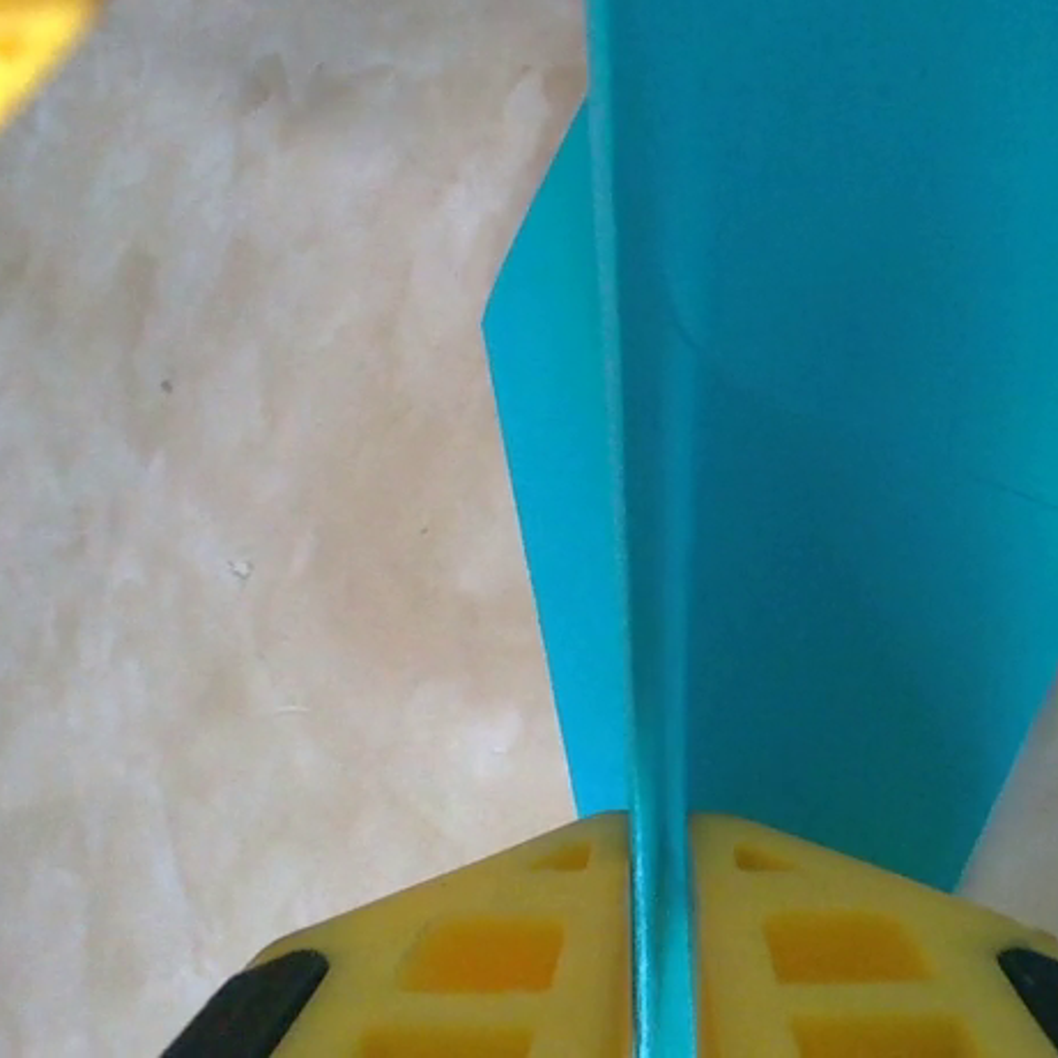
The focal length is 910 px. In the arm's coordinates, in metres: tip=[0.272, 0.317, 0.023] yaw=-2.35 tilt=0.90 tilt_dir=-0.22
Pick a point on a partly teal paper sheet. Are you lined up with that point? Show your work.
Partly teal paper sheet: pixel (852, 320)
Going straight down, the gripper lands at: (726, 849)
Offset right in the picture ≈ 0.022 m
Offset up in the picture ≈ 0.057 m
Picture right, in the arm's axes = (cos(yaw), sin(yaw)) = (cos(-2.35), sin(-2.35)) = (-0.703, -0.711)
Picture up, in the arm's axes = (-sin(yaw), cos(yaw)) = (0.711, -0.703)
Move = offset right * picture right + offset up * picture up = 0.022 * (-0.703, -0.711) + 0.057 * (0.711, -0.703) = (0.025, -0.056) m
Goal = tip + move = (0.272, 0.317) + (0.025, -0.056) = (0.297, 0.261) m
Distance to move = sqrt(0.025^2 + (-0.056)^2) = 0.061 m
Lined up (within 0.02 m)? 0.061 >= 0.02, so no
